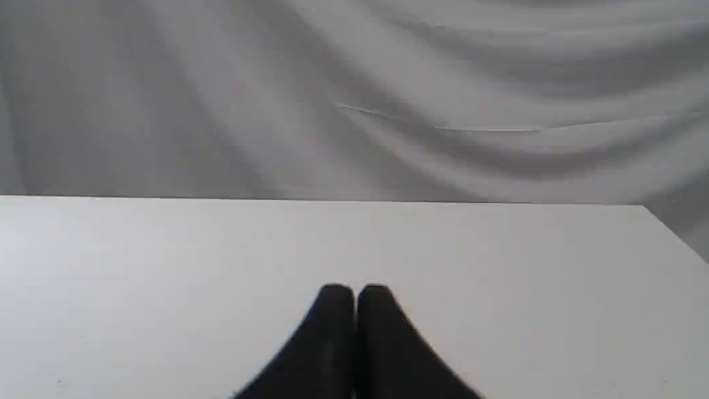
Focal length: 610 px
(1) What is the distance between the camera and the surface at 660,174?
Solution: Looks like 64.2 inches.
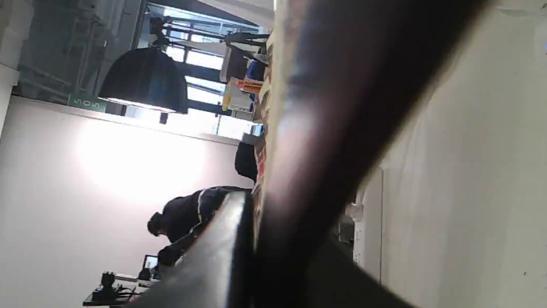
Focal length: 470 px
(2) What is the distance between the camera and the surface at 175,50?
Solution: Looks like 172.1 inches.
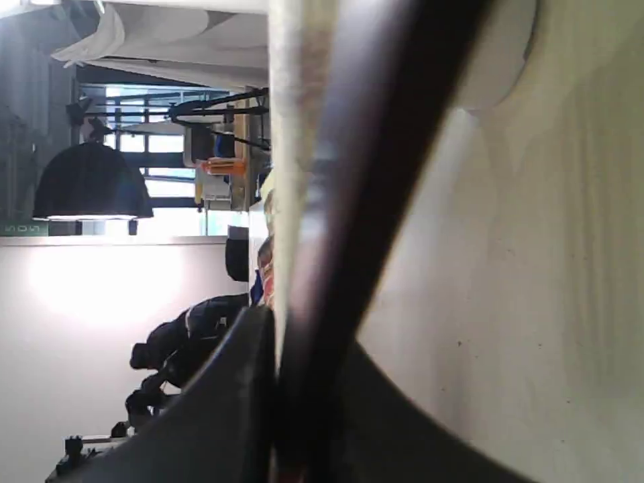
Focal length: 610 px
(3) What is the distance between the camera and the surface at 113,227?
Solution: Looks like 172.9 inches.
